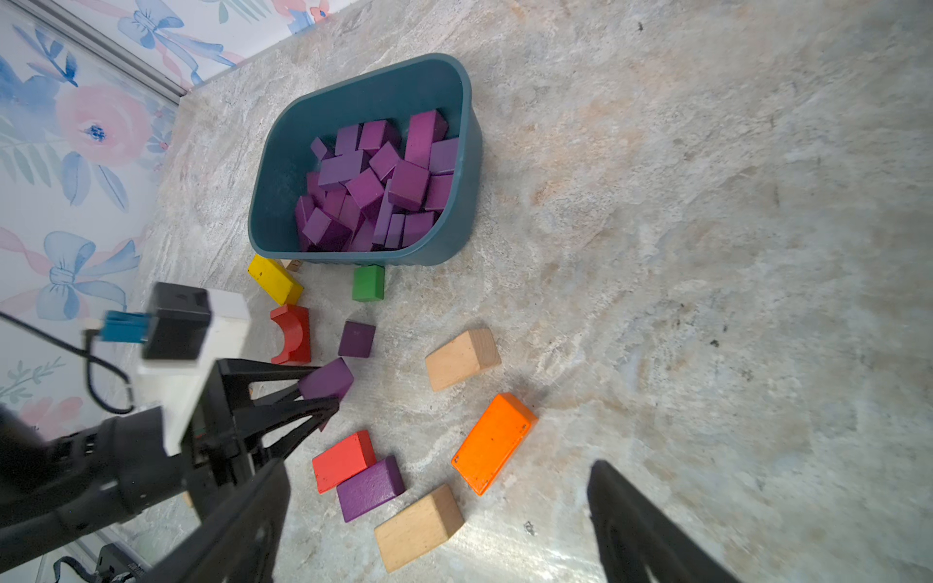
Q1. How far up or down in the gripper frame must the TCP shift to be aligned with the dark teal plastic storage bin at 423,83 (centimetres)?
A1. 11.1 up

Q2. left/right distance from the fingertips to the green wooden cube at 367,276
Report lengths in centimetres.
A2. 8.3 left

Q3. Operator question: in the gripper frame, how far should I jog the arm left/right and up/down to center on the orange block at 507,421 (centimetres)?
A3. 4.3 right and 9.6 down

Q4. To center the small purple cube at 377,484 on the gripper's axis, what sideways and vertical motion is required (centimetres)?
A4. 6.1 left and 18.3 down

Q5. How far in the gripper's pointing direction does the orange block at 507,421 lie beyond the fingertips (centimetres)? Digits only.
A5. 11.0

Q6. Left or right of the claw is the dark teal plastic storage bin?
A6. left

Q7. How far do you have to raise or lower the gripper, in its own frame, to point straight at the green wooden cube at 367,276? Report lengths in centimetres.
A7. 5.0 down

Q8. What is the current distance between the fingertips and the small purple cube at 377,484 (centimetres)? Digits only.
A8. 23.0

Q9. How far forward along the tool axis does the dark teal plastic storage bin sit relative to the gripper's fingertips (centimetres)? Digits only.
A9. 26.7

